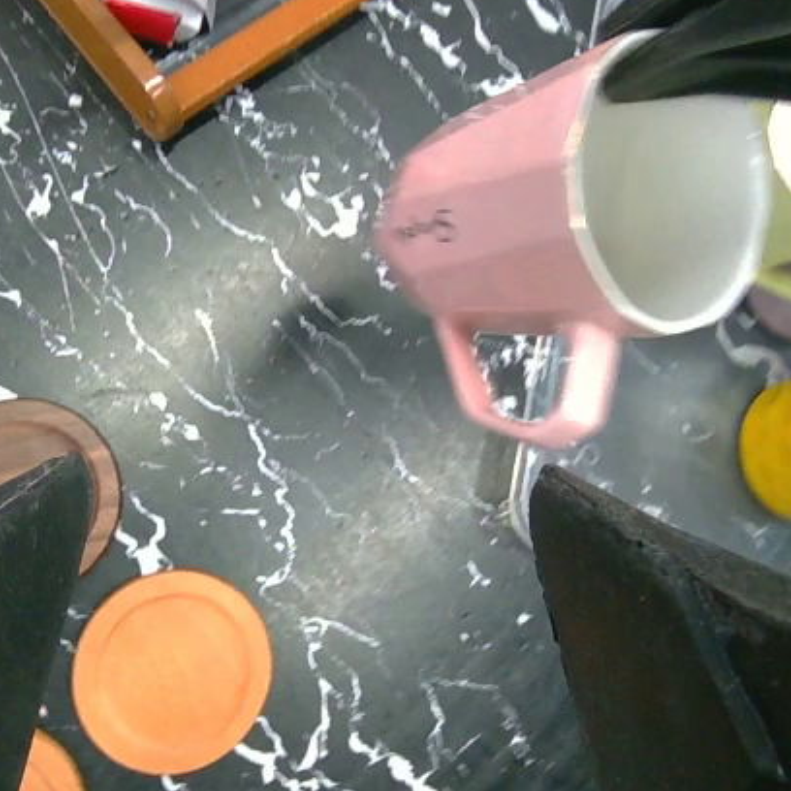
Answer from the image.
[request] If x were measured leftward from the right edge, which of the pink cup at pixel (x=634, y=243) and the image centre would have the higher x, the object or the centre? Return JSON.
[reply] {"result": "the centre"}
[request] Which half of the photo would a careless crop have to discard to lose the pink cup, left or right? Return JSON.
[reply] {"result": "right"}
